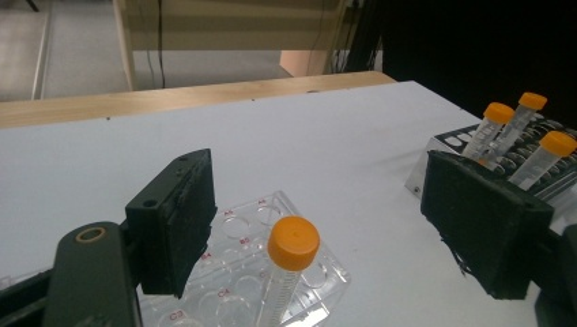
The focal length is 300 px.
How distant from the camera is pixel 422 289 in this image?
9.97 inches

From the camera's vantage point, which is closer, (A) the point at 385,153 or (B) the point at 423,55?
(A) the point at 385,153

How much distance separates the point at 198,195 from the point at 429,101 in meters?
0.599

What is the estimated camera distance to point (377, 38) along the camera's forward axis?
59.79 inches

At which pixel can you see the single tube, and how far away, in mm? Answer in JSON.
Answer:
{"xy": [289, 262], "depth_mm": 119}

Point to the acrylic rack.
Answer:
(240, 265)

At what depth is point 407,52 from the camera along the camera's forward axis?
1.400 meters

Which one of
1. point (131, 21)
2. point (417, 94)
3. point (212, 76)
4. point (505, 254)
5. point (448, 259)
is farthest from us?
point (212, 76)

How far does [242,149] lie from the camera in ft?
1.187

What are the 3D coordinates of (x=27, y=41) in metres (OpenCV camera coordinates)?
(-1.816, -0.851, 2.050)

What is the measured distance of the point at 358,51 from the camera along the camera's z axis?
1.532 metres

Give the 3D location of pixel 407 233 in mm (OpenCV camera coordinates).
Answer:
(122, 71, 301)

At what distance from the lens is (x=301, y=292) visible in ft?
0.530

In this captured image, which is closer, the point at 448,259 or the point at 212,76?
the point at 448,259

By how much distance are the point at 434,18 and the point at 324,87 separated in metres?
0.944

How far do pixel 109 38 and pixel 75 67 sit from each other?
1.968 ft

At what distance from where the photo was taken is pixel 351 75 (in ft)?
2.217

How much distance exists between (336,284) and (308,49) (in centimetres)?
179.6

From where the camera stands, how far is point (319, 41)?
178.3 centimetres
